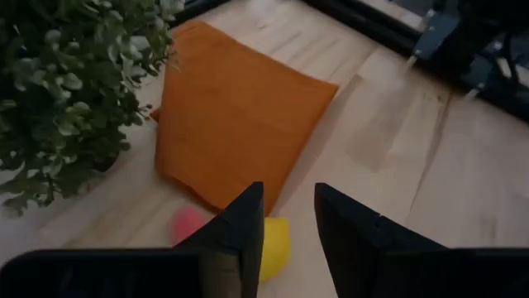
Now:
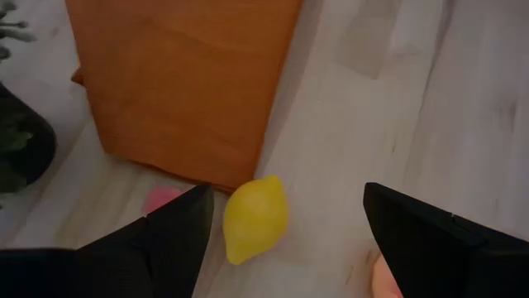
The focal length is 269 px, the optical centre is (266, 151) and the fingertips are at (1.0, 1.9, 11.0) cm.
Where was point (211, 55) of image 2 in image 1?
[253, 124]
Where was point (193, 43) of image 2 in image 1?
[242, 113]
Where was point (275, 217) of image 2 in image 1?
[280, 250]
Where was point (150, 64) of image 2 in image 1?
[207, 119]
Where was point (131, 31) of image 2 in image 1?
[202, 95]
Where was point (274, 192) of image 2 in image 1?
[282, 231]
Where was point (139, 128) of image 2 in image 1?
[186, 158]
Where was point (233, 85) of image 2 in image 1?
[264, 147]
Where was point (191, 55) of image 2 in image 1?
[238, 120]
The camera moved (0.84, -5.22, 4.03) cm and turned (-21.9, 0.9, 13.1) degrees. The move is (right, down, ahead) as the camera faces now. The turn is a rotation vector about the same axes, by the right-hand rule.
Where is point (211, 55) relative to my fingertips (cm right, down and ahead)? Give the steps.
Same point in image 1: (253, 124)
Lens distortion: small
Without the rotation = (253, 124) rotated by (21.9, -0.9, -13.1) degrees = (228, 16)
Parallax in y = 16 - 55 = -39 px
Pixels from centre = 16 - 151 = -135 px
Depth = (focal length * move down - pixels from centre * move ahead) / parallax = (269 * (-5.22) - (-135) * 4.03) / (-39) = (-1404.18 - (-544.05)) / (-39) = -860.13 / (-39) = 22.1 cm
Right of the camera = (x - centre x) * depth / focal length = (211 - 266) * 22.1 / 269 = -4.5 cm
Down from the camera = (y - centre y) * depth / focal length = (55 - 151) * 22.1 / 269 = -7.9 cm
Offset = (right, down, depth) - fingertips = (-4.5, -7.9, 22.1) - (1.0, 1.9, 11.0) = (-5.5, -9.8, 11.1) cm
Between the fingers? no
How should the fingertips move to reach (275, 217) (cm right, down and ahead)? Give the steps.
Same point in image 1: (280, 250)
Lens distortion: small
Without the rotation = (280, 250) rotated by (21.9, -0.9, -13.1) degrees = (284, 139)
Parallax in y = 139 - 217 = -78 px
Pixels from centre = 139 - 151 = -12 px
Depth = (focal length * move down - pixels from centre * move ahead) / parallax = (269 * (-5.22) - (-12) * 4.03) / (-78) = (-1404.18 - (-48.36)) / (-78) = -1355.82 / (-78) = 17.4 cm
Right of the camera = (x - centre x) * depth / focal length = (275 - 266) * 17.4 / 269 = 0.6 cm
Down from the camera = (y - centre y) * depth / focal length = (217 - 151) * 17.4 / 269 = 4.3 cm
Offset = (right, down, depth) - fingertips = (0.6, 4.3, 17.4) - (1.0, 1.9, 11.0) = (-0.4, 2.4, 6.4) cm
Between the fingers? no
